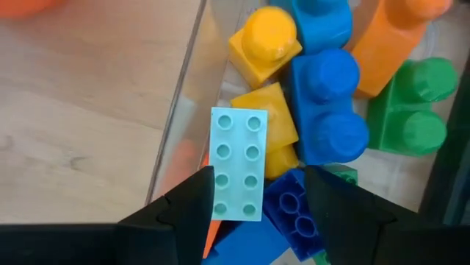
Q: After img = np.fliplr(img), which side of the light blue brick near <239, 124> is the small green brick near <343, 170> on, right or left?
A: left
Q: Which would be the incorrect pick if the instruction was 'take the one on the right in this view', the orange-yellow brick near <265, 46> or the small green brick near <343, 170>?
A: the orange-yellow brick
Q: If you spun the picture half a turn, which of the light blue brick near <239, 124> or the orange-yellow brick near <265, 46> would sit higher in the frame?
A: the light blue brick
